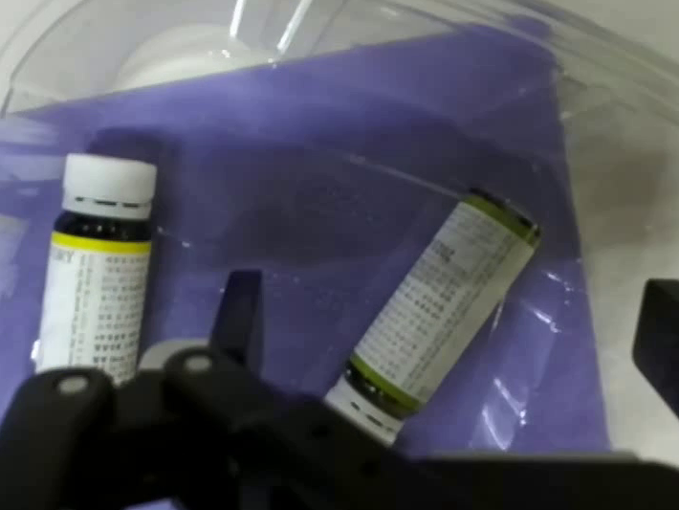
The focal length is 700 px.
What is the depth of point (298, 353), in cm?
20.3
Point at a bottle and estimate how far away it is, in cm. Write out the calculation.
Location: (100, 231)
Opposite edges: (47, 262), (146, 274)
Apparent size = √((146 - 47)² + (274 - 262)²) = 100 px
Actual size ≈ 2.3 cm
Distance = focal length · actual size / apparent size = 700 · 2.3 / 100 = 16.1 cm
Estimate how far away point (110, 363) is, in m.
0.171
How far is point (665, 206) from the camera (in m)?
0.218
